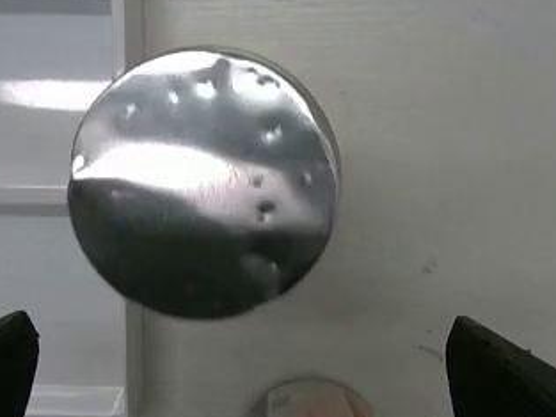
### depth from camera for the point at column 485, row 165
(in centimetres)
29.2 centimetres

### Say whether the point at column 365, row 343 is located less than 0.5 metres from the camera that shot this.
yes

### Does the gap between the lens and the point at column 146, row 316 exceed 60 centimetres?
no

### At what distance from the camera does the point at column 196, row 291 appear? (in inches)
5.8 inches

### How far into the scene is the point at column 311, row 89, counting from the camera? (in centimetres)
28.7 centimetres

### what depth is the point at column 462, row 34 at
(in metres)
0.285 metres

